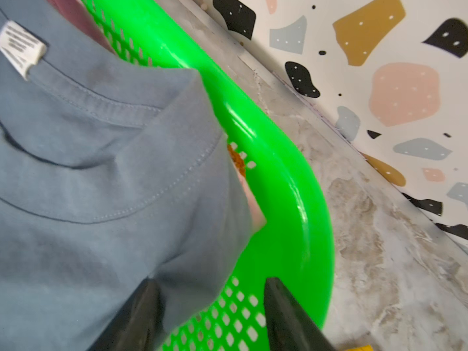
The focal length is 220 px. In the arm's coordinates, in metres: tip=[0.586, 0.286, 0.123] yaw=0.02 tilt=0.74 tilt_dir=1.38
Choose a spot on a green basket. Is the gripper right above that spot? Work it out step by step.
Green basket: at (288, 252)
Where the gripper would land: (192, 258)
Gap right in the picture ≈ 0.043 m
Gap up in the picture ≈ 0.012 m
Picture right, in the arm's axes = (cos(yaw), sin(yaw)) = (cos(0.02), sin(0.02)) = (1.000, 0.020)
Picture up, in the arm's axes = (-sin(yaw), cos(yaw)) = (-0.020, 1.000)
Move = gap right × picture right + gap up × picture up = 0.043 × (1.000, 0.020) + 0.012 × (-0.020, 1.000) = (0.043, 0.013) m
New position = tip + move = (0.586, 0.286) + (0.043, 0.013) = (0.629, 0.299) m
Length of the move = √(0.043² + 0.013²) = 0.045 m
Lined up (within 0.02 m)? 0.045 ≥ 0.02, so no
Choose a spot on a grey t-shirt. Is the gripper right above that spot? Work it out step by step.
Grey t-shirt: at (71, 188)
Where the gripper would land: (192, 258)
Gap right in the picture ≈ -0.066 m
Gap up in the picture ≈ 0.040 m
Picture right, in the arm's axes = (cos(yaw), sin(yaw)) = (cos(0.02), sin(0.02)) = (1.000, 0.020)
Picture up, in the arm's axes = (-sin(yaw), cos(yaw)) = (-0.020, 1.000)
Move = gap right × picture right + gap up × picture up = -0.066 × (1.000, 0.020) + 0.040 × (-0.020, 1.000) = (-0.067, 0.039) m
New position = tip + move = (0.586, 0.286) + (-0.067, 0.039) = (0.519, 0.325) m
Length of the move = √((-0.067)² + 0.039²) = 0.078 m
Lined up (within 0.02 m)? 0.078 ≥ 0.02, so no
